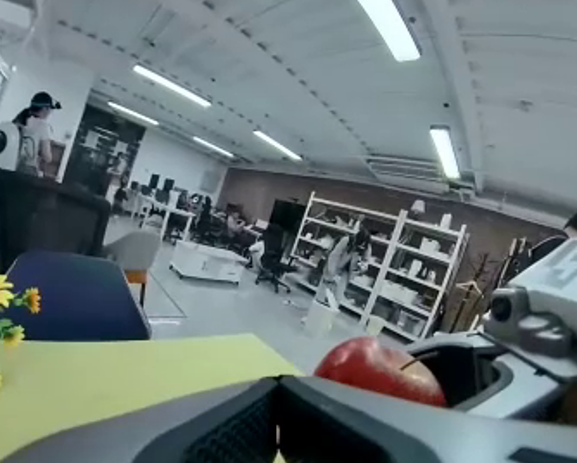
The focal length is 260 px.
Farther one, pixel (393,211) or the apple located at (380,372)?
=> Pixel (393,211).
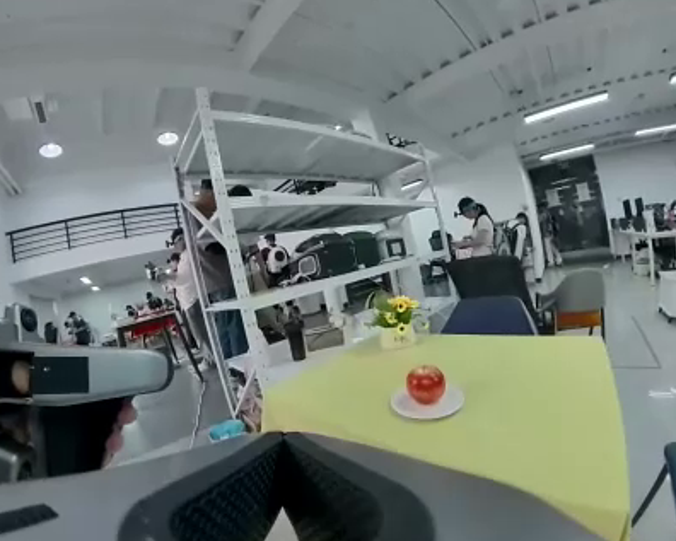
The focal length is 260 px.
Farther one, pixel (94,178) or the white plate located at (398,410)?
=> Pixel (94,178).
